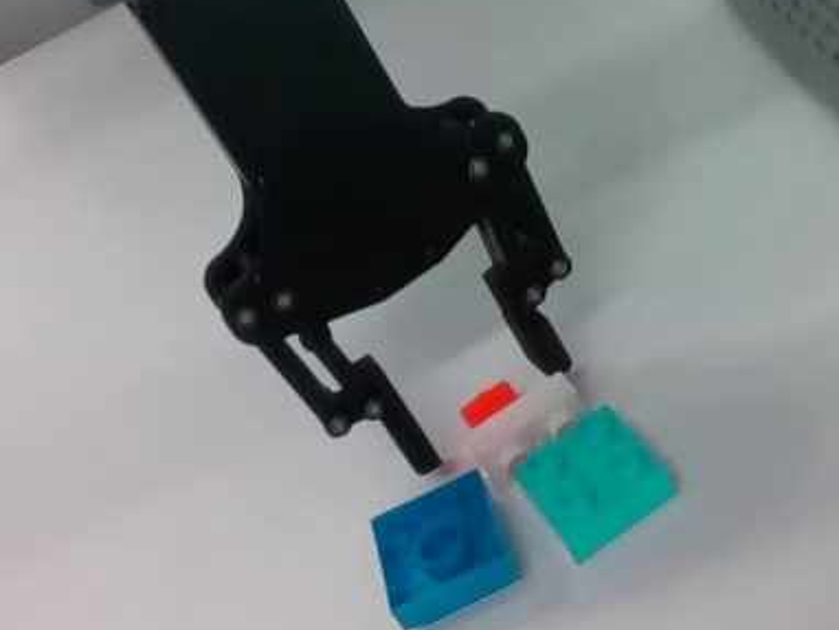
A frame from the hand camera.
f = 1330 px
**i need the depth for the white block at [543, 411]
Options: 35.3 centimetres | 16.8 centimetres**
35.3 centimetres

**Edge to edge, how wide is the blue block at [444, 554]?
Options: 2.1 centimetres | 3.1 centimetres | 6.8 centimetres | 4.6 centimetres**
3.1 centimetres

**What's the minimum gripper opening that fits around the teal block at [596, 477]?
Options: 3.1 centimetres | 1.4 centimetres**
3.1 centimetres

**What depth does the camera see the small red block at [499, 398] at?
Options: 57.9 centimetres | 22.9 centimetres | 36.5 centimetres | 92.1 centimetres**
36.5 centimetres

